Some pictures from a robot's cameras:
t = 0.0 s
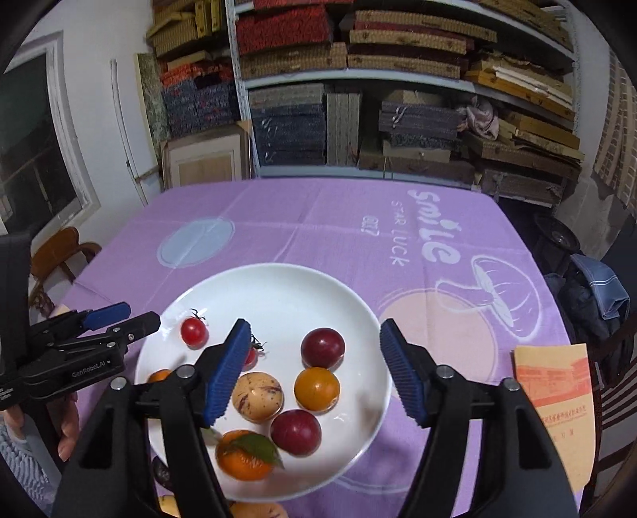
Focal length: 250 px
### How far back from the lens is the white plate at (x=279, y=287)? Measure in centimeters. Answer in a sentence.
The photo places the white plate at (x=279, y=287) at a depth of 28.8 cm.

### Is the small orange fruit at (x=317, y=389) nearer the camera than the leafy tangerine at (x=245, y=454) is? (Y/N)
N

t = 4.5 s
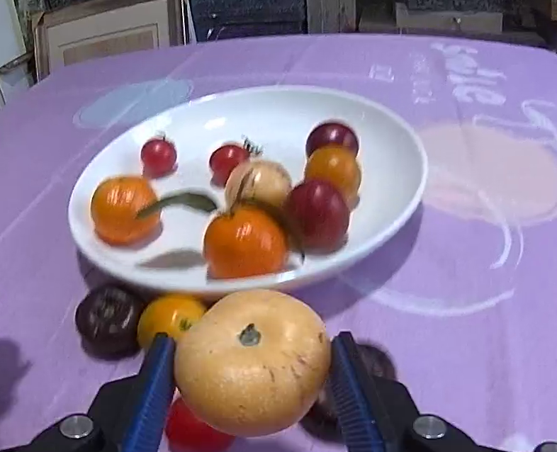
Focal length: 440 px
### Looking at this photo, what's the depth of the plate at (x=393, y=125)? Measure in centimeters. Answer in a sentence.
The plate at (x=393, y=125) is at a depth of 32.8 cm.

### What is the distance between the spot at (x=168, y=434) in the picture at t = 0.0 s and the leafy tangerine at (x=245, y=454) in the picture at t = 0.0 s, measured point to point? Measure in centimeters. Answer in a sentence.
Measured point to point, the spot at (x=168, y=434) in the picture at t = 0.0 s and the leafy tangerine at (x=245, y=454) in the picture at t = 0.0 s are 12.2 cm apart.

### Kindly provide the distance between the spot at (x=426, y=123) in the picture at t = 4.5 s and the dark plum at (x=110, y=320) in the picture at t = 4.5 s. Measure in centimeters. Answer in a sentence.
As the crow flies, the spot at (x=426, y=123) in the picture at t = 4.5 s to the dark plum at (x=110, y=320) in the picture at t = 4.5 s is 33.5 cm.

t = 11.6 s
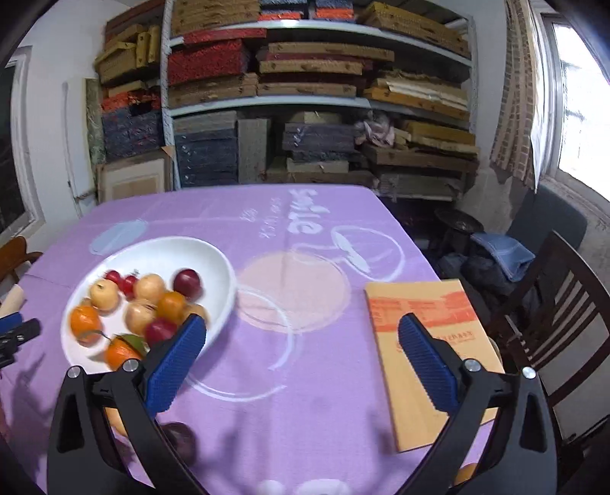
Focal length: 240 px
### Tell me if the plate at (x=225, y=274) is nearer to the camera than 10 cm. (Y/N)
N

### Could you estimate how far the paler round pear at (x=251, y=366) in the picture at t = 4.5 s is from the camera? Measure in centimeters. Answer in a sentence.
Measured from the camera, the paler round pear at (x=251, y=366) in the picture at t = 4.5 s is 10.6 cm away.

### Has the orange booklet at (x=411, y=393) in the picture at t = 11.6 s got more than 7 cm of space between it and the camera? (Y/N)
Y

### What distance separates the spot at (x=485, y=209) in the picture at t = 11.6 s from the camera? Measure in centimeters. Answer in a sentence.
Along the camera's viewing axis, the spot at (x=485, y=209) in the picture at t = 11.6 s is 116.8 cm out.

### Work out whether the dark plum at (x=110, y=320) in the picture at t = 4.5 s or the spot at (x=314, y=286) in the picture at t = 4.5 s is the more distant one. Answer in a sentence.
Seen from the camera, of the dark plum at (x=110, y=320) in the picture at t = 4.5 s and the spot at (x=314, y=286) in the picture at t = 4.5 s the further one is the spot at (x=314, y=286) in the picture at t = 4.5 s.

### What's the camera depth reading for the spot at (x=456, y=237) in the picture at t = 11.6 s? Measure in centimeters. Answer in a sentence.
The spot at (x=456, y=237) in the picture at t = 11.6 s lies at roughly 115.7 cm from the camera.

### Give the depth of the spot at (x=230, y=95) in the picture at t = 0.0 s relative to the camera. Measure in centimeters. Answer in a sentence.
Seen from the camera, the spot at (x=230, y=95) in the picture at t = 0.0 s lies at a depth of 107.2 cm.

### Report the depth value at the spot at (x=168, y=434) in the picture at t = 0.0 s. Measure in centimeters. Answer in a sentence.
The camera is separated from the spot at (x=168, y=434) in the picture at t = 0.0 s by 4.6 cm.

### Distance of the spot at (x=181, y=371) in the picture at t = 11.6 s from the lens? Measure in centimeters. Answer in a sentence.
The spot at (x=181, y=371) in the picture at t = 11.6 s is at a depth of 7.8 cm.

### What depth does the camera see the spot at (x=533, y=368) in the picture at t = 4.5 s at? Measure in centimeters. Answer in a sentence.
The distance between the lens and the spot at (x=533, y=368) in the picture at t = 4.5 s is 19.0 cm.

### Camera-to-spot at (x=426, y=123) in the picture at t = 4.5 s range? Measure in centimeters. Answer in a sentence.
Looking through the camera, the spot at (x=426, y=123) in the picture at t = 4.5 s is about 40.2 cm away.

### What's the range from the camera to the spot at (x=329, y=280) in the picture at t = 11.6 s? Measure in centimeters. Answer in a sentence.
Seen from the camera, the spot at (x=329, y=280) in the picture at t = 11.6 s lies at a depth of 32.2 cm.

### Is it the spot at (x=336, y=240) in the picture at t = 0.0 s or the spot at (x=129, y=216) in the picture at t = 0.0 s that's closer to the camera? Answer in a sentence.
Between the spot at (x=336, y=240) in the picture at t = 0.0 s and the spot at (x=129, y=216) in the picture at t = 0.0 s, the lens is nearest to the spot at (x=336, y=240) in the picture at t = 0.0 s.

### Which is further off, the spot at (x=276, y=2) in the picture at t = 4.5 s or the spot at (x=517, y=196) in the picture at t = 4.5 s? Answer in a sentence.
Checking the spot at (x=276, y=2) in the picture at t = 4.5 s against the spot at (x=517, y=196) in the picture at t = 4.5 s, the farther from the camera turns out to be the spot at (x=276, y=2) in the picture at t = 4.5 s.

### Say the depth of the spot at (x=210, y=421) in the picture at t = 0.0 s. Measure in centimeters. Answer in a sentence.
The spot at (x=210, y=421) in the picture at t = 0.0 s appears at a camera distance of 6.1 cm.

